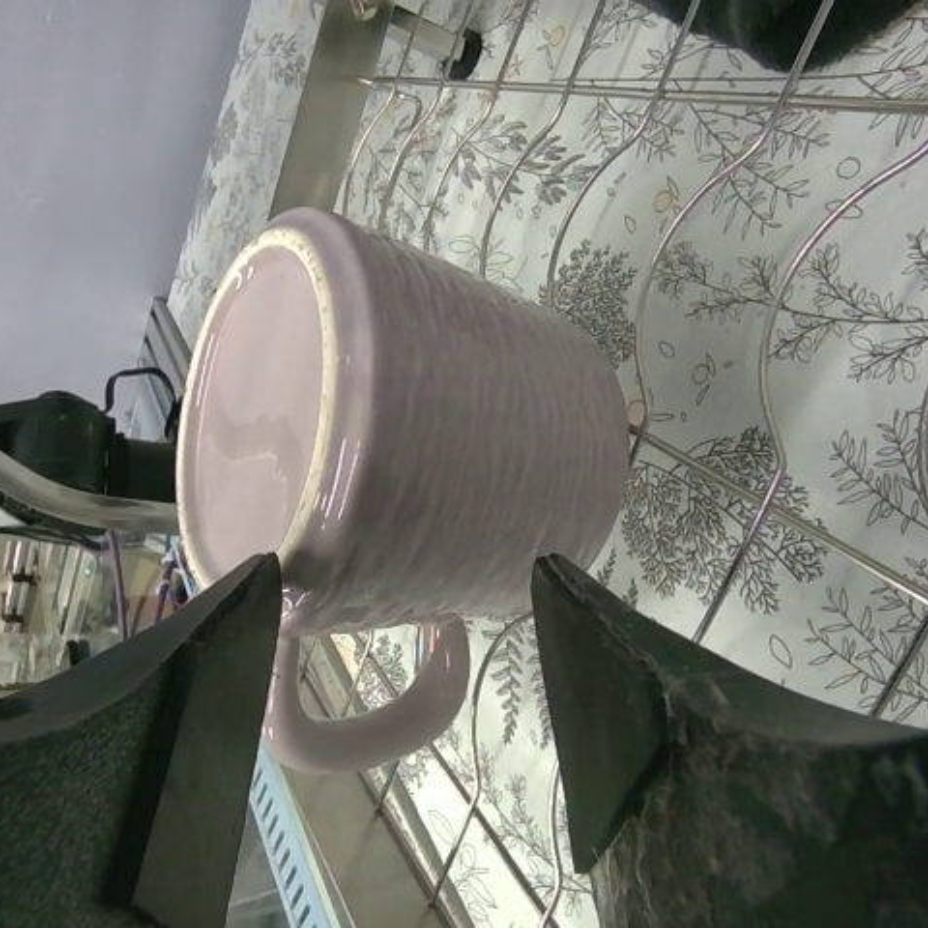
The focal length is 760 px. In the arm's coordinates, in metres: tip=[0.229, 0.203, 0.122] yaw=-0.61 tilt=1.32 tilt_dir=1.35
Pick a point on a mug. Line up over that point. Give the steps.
Mug: at (406, 430)
Going straight down, the gripper lands at: (751, 594)
Offset right in the picture: about 0.006 m (measured parallel to the ground, though from here the point appears left of the landing spot)
Offset up in the picture: about 0.026 m
Picture right, in the arm's axes = (cos(yaw), sin(yaw)) = (cos(-0.61), sin(-0.61)) = (0.820, -0.573)
Picture up, in the arm's axes = (-sin(yaw), cos(yaw)) = (0.573, 0.820)
Move = offset right * picture right + offset up * picture up = 0.006 * (0.820, -0.573) + 0.026 * (0.573, 0.820) = (0.020, 0.018) m
Goal = tip + move = (0.229, 0.203) + (0.020, 0.018) = (0.249, 0.221) m
Length of the move = sqrt(0.020^2 + 0.018^2) = 0.027 m
Lined up before moving (within 0.02 m)? 0.027 >= 0.02, so no
